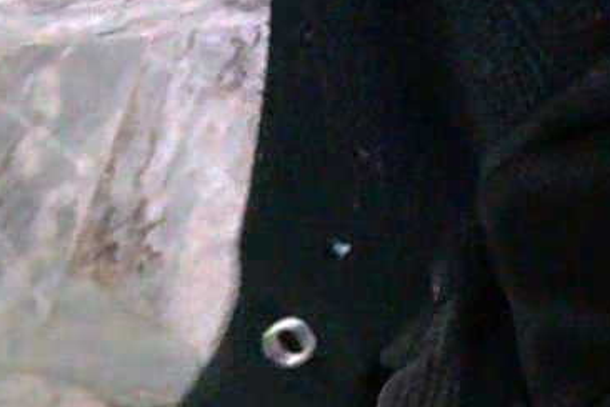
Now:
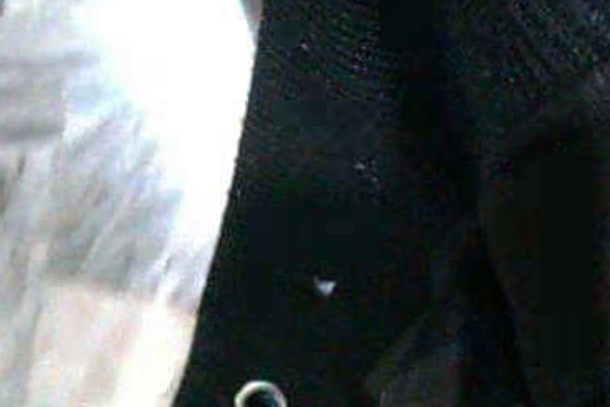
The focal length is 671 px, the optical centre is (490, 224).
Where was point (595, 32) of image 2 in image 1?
moved
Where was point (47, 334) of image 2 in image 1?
hidden
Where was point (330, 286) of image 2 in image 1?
moved
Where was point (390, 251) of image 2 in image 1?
moved
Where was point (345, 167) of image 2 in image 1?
moved
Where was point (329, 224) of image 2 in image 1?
moved
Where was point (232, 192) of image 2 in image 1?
moved
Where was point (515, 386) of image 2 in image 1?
on the gripper
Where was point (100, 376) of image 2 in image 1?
hidden
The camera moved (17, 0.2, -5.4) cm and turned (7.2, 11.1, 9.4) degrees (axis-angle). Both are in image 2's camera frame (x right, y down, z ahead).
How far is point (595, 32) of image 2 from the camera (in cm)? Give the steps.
Match in image 1: it moved, so can't triangulate
Depth ≈ 5.8 cm
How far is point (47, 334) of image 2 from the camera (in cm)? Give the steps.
Match in image 1: hidden, so can't triangulate
Depth ≈ 107.4 cm
